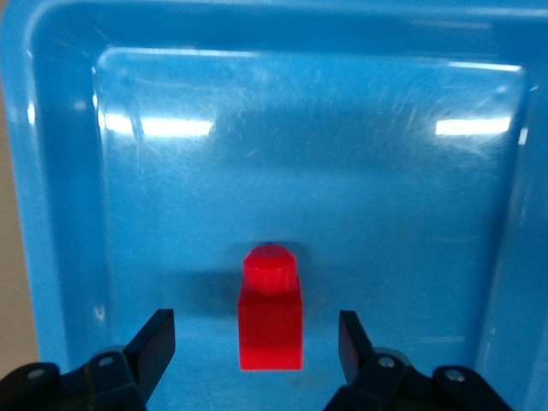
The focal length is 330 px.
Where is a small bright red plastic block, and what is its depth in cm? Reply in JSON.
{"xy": [271, 314], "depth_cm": 15.3}
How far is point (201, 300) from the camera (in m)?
0.190
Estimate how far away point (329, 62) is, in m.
0.160
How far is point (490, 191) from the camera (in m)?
0.175
